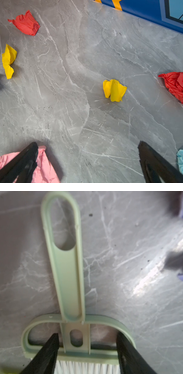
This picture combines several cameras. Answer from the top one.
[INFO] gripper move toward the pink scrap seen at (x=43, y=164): 0.077 meters left / 0.108 meters down / 0.045 meters forward
